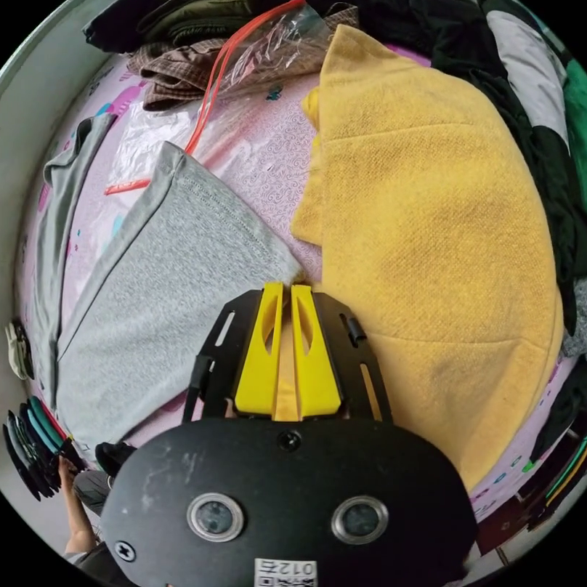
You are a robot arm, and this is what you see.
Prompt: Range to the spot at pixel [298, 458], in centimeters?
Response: 4.2 cm.

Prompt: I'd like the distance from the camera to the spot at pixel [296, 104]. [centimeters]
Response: 19.9 cm.

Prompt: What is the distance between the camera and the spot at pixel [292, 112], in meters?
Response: 0.201 m.

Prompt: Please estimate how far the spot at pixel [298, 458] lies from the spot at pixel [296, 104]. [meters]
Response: 0.331 m.

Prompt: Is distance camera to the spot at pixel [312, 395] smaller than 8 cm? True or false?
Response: True.

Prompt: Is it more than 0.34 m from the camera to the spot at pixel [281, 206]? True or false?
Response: False.

